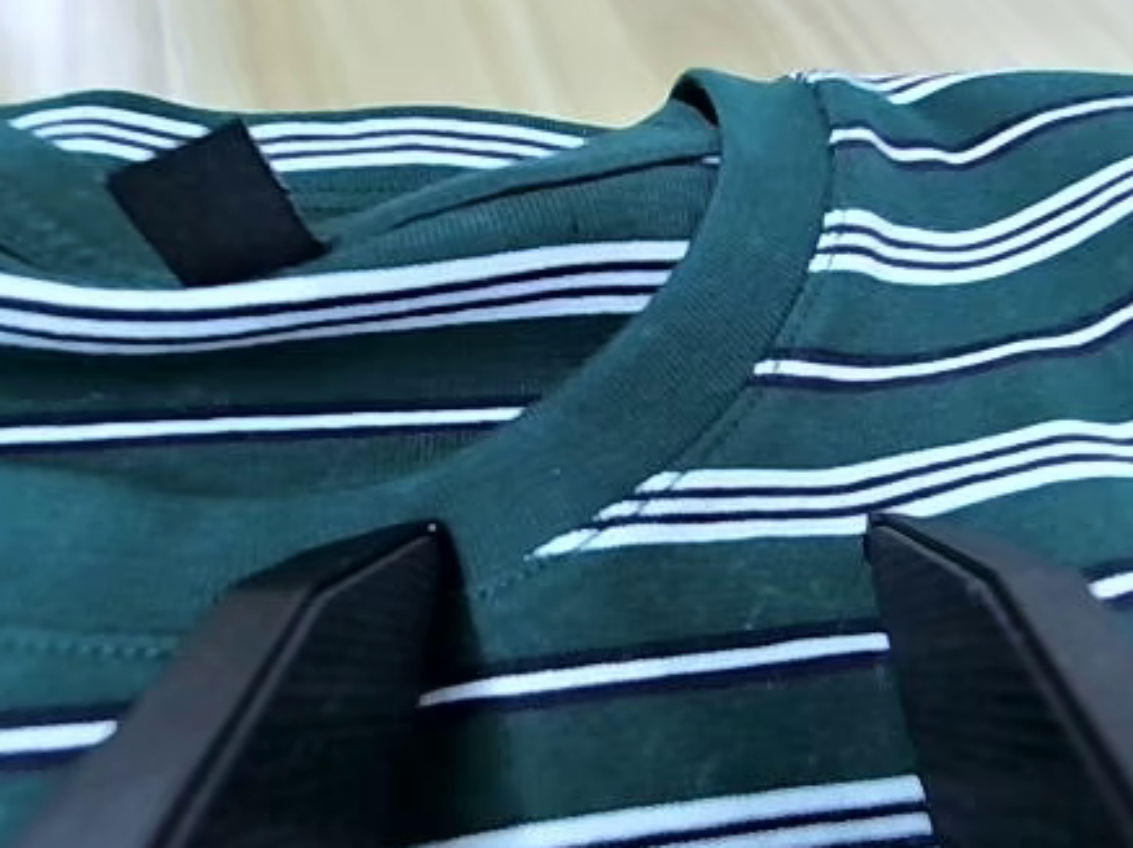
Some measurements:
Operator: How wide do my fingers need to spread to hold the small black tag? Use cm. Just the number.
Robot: 1.9
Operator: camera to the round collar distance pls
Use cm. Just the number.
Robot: 11.5
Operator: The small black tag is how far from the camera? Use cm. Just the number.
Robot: 10.9
